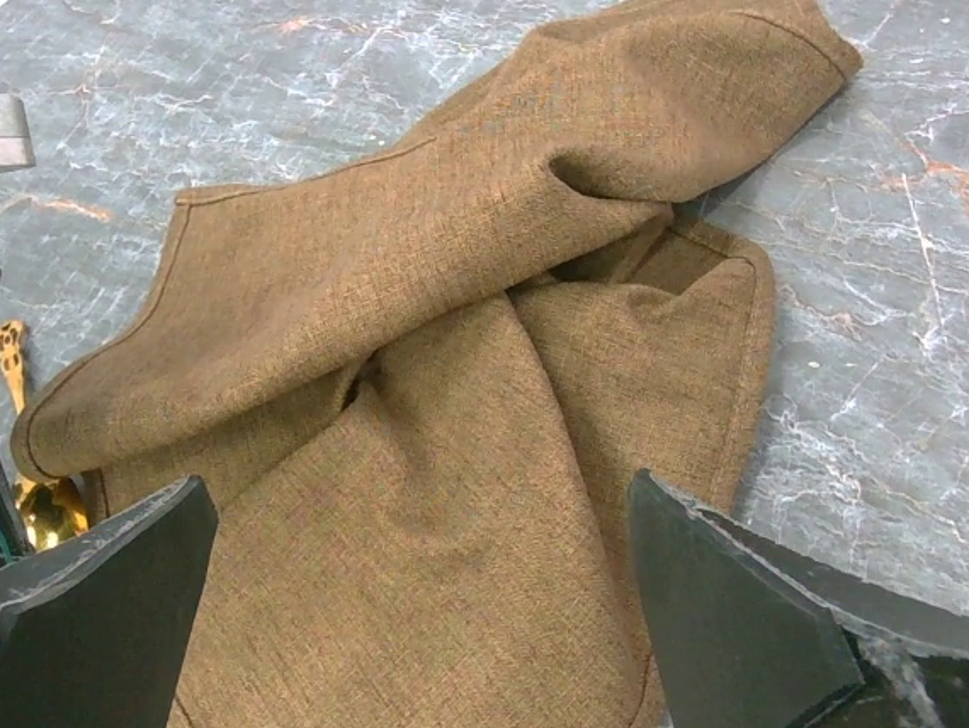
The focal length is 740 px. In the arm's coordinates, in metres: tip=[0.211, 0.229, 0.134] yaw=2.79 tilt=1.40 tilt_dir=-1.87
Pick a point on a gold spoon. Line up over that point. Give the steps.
Gold spoon: pixel (50, 502)
Spot straight below the gripper: (505, 621)
Error right in the picture ≈ -0.204 m
Error up in the picture ≈ 0.065 m
Picture right, in the arm's axes = (cos(yaw), sin(yaw)) = (cos(2.79), sin(2.79)) = (-0.939, 0.344)
Picture up, in the arm's axes = (-sin(yaw), cos(yaw)) = (-0.344, -0.939)
Move = error right · picture right + error up · picture up = -0.204 · (-0.939, 0.344) + 0.065 · (-0.344, -0.939) = (0.169, -0.131) m
Target = tip + move = (0.211, 0.229) + (0.169, -0.131) = (0.380, 0.098) m
Distance to move = √(0.169² + (-0.131)²) = 0.214 m
Lined up before the move (within 0.02 m)? 0.214 ≥ 0.02, so no
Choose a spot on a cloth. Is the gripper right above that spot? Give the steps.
Cloth: pixel (446, 332)
Spot straight below the gripper: (505, 621)
Error right in the picture ≈ -0.014 m
Error up in the picture ≈ 0.101 m
Picture right, in the arm's axes = (cos(yaw), sin(yaw)) = (cos(2.79), sin(2.79)) = (-0.939, 0.344)
Picture up, in the arm's axes = (-sin(yaw), cos(yaw)) = (-0.344, -0.939)
Move = error right · picture right + error up · picture up = -0.014 · (-0.939, 0.344) + 0.101 · (-0.344, -0.939) = (-0.022, -0.100) m
Target = tip + move = (0.211, 0.229) + (-0.022, -0.100) = (0.189, 0.129) m
Distance to move = √((-0.022)² + (-0.100)²) = 0.102 m
Lined up (within 0.02 m)? 0.102 ≥ 0.02, so no
